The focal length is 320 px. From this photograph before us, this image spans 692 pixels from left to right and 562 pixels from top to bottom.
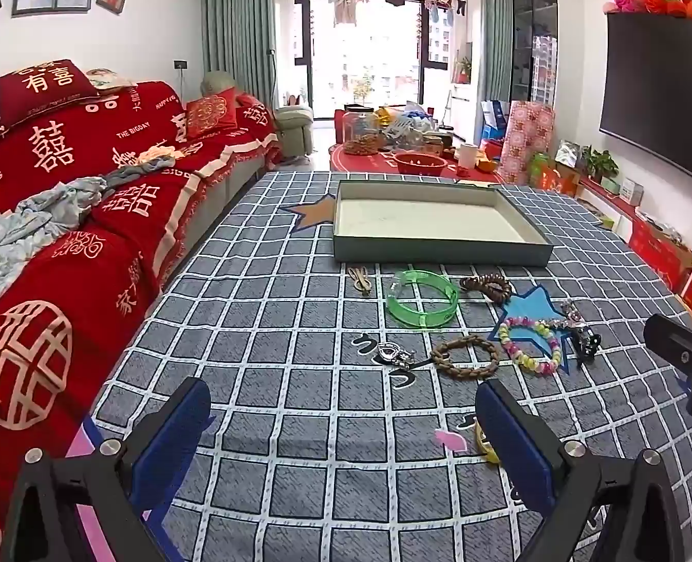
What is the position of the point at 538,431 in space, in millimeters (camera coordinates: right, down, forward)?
(53, 41, 68)

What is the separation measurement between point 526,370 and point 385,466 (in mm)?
152

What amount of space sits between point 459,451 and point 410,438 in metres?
0.04

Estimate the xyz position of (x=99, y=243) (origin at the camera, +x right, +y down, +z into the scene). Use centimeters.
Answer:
(-68.7, -11.1, 68.7)

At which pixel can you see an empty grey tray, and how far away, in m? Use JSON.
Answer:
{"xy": [441, 249], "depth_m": 0.360}

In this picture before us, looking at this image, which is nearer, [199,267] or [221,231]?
[199,267]

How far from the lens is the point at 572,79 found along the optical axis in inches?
71.88

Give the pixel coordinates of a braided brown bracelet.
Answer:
(465,356)

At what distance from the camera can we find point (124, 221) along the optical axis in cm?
80.9

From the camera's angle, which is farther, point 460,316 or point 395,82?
point 395,82

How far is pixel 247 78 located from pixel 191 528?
146.69 inches

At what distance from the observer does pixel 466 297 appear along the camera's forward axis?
32.2cm

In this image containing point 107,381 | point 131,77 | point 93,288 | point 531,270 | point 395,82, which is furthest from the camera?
point 395,82

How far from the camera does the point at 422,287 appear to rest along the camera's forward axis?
0.34m

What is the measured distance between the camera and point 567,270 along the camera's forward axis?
0.37 metres

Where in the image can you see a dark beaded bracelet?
[485,288]

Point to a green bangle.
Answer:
(423, 298)

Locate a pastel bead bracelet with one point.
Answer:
(530, 344)

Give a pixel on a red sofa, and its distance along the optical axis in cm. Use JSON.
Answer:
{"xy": [98, 284], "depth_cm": 62.8}

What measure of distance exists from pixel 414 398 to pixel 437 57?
5.20 m

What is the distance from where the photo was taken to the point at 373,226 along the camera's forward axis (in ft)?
1.46

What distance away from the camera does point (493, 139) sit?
2696 millimetres

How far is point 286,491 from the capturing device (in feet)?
0.54
